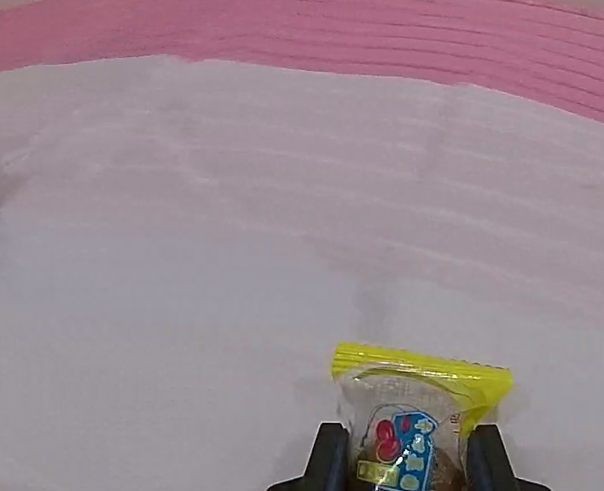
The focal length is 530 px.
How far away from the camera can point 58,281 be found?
0.181m

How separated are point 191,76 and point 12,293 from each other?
0.489 feet

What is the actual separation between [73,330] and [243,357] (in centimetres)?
6.2

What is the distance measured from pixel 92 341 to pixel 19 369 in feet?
0.097

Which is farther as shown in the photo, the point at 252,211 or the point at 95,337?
the point at 252,211

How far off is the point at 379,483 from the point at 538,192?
0.133 m

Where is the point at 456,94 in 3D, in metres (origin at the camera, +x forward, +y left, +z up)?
(0.233, -0.070, 0.072)

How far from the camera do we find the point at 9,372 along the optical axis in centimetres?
15.6

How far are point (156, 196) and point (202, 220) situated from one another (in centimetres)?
2.8

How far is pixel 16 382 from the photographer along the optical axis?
15.3 cm

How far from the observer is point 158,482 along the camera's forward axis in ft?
0.412

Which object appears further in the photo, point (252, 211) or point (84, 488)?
point (252, 211)

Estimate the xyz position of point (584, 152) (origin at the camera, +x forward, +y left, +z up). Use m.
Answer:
(0.198, -0.117, 0.042)

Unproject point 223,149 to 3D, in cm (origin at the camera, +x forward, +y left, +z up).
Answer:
(22.0, 3.4, 4.0)

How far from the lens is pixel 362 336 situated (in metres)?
0.149

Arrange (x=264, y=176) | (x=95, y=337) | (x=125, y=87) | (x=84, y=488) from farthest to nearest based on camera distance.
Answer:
(x=125, y=87)
(x=264, y=176)
(x=95, y=337)
(x=84, y=488)

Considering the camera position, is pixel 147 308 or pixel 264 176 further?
pixel 264 176

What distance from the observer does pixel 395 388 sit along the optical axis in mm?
111

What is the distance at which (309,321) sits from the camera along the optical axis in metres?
0.155

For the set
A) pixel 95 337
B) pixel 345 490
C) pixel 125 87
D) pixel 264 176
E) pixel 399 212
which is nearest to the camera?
pixel 345 490

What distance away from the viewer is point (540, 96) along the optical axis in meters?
0.229

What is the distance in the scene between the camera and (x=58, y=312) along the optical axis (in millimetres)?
170

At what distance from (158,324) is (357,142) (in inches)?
4.27
